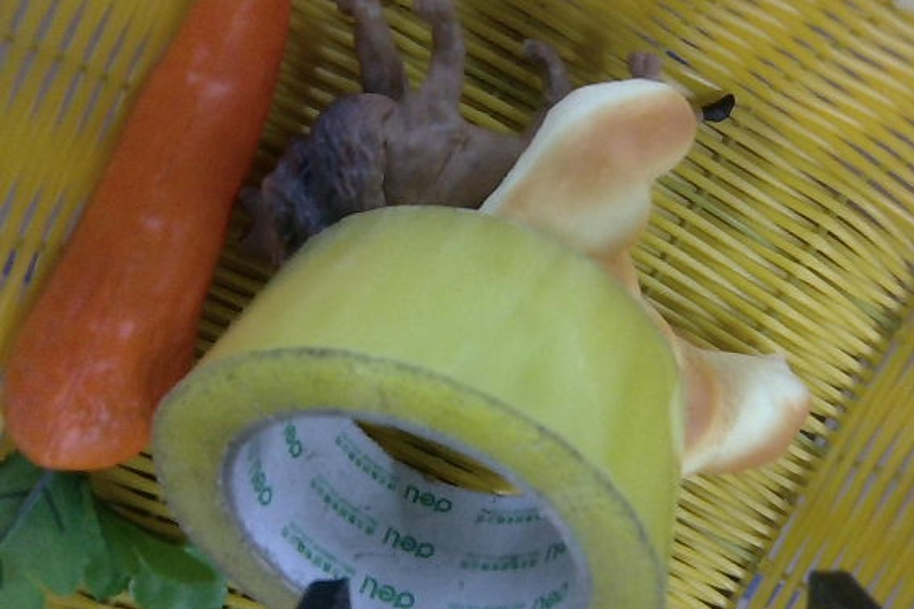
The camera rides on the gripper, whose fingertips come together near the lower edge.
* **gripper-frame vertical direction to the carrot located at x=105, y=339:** Up
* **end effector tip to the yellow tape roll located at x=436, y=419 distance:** 6 cm
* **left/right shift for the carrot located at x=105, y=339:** Left by 11 cm
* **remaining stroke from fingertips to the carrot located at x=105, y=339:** 2 cm
